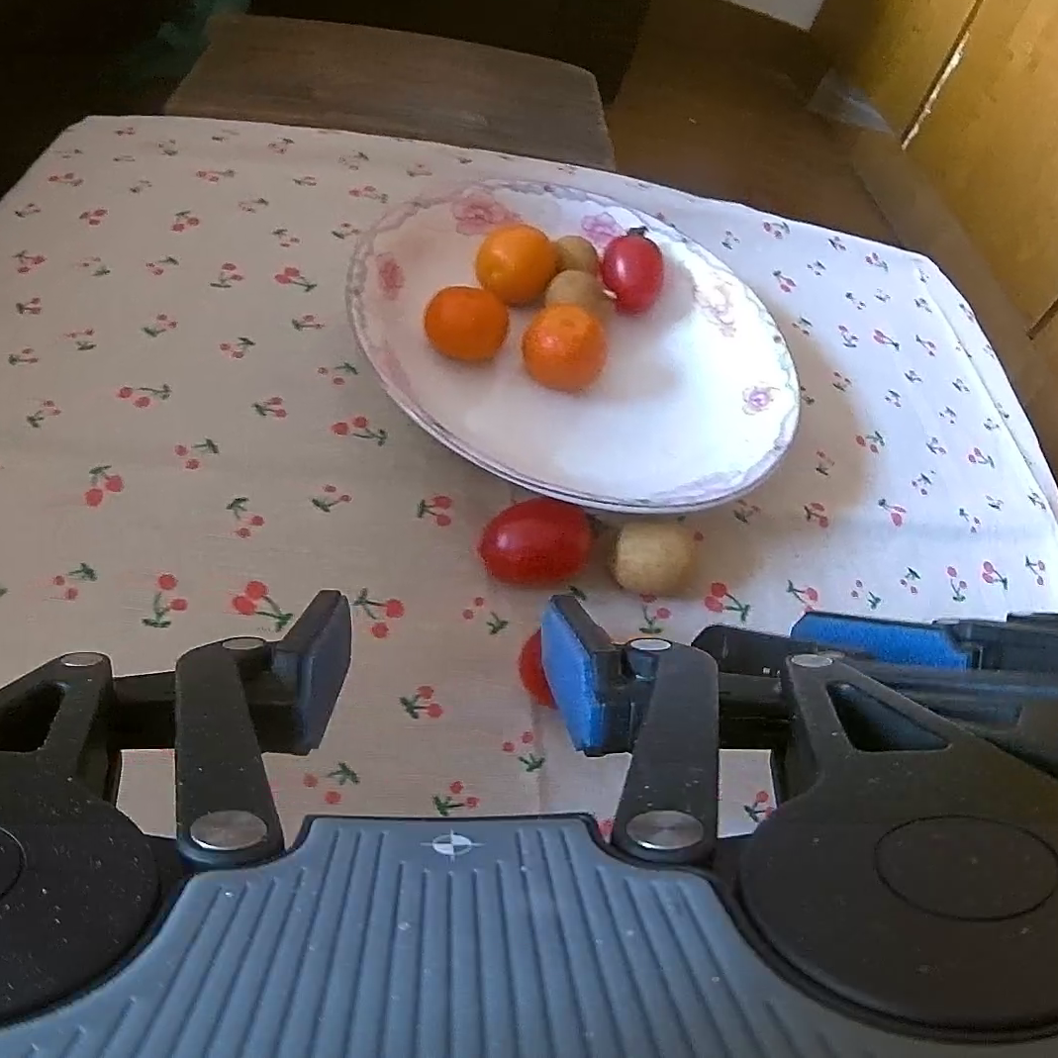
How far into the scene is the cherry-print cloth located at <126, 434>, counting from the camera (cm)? around 24.7 centimeters
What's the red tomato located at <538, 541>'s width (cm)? around 3.6 centimeters
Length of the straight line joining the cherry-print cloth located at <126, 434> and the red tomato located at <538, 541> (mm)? around 148 millimeters
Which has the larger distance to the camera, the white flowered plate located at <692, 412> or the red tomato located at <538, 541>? the white flowered plate
